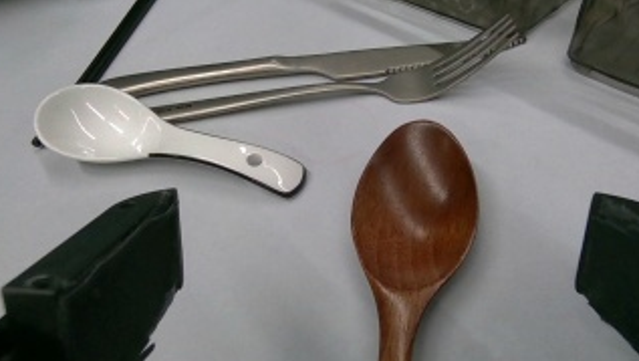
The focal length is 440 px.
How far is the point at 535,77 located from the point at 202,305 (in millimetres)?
168

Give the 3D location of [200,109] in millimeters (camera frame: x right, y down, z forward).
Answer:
(-58, -35, 216)

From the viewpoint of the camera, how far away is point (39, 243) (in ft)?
0.60

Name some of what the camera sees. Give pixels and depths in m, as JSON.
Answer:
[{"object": "wooden spoon", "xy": [416, 204], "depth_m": 0.146}]

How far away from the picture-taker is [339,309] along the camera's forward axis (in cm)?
13.9

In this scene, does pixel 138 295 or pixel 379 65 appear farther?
pixel 379 65

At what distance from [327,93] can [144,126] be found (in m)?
0.09

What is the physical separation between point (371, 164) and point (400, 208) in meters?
0.02

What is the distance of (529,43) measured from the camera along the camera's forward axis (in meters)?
0.21

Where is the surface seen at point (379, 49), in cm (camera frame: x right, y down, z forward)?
(3.1, -6.7, 22.4)

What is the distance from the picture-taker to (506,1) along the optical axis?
0.20 m

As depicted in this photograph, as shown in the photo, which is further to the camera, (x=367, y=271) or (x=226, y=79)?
(x=226, y=79)

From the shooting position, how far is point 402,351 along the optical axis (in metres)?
0.12

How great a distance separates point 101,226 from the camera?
0.231 ft

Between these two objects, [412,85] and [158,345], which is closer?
[158,345]

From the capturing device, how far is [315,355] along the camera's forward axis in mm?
131

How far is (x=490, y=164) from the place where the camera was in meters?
0.17

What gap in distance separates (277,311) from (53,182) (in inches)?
5.27
